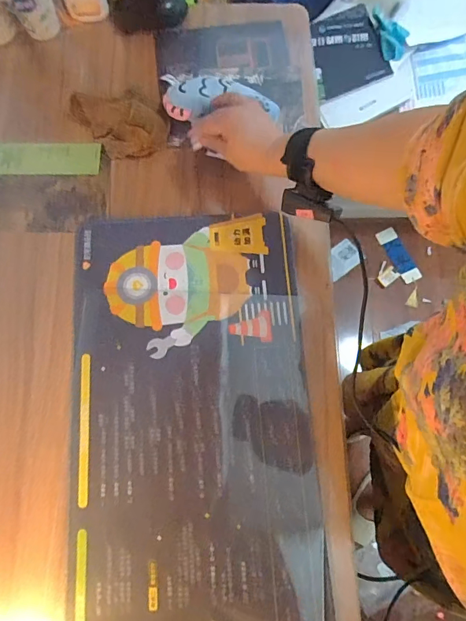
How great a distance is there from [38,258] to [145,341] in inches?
7.74

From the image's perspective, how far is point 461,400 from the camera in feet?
0.788

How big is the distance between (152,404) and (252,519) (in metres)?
0.179

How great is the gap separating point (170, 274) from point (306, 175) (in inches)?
8.42

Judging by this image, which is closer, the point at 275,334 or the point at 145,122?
the point at 275,334

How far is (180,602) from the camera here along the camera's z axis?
428mm

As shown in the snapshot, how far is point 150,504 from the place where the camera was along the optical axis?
1.499 feet

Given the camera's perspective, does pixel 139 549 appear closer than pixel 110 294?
Yes

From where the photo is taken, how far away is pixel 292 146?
1.443 ft

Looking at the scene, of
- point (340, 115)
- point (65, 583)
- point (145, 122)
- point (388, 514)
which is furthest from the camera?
point (340, 115)

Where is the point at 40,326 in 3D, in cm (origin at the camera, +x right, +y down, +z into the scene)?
(-26.2, 2.3, 55.4)

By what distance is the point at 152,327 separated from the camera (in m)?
0.515

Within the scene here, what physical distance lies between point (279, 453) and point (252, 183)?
356mm

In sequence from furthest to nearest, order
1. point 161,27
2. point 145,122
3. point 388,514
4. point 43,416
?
point 388,514 > point 161,27 > point 145,122 > point 43,416

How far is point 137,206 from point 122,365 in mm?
222

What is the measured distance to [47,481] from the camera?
49.3 centimetres

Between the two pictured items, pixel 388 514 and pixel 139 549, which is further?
pixel 388 514

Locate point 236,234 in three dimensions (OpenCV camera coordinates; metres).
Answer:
(0.006, -0.103, 0.550)

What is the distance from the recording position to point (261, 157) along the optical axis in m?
0.480

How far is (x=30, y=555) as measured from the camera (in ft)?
1.488

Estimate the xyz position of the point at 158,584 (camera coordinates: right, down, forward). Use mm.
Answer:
(-82, 305, 434)

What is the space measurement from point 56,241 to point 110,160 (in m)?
0.138

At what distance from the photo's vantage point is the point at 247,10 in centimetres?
65.6
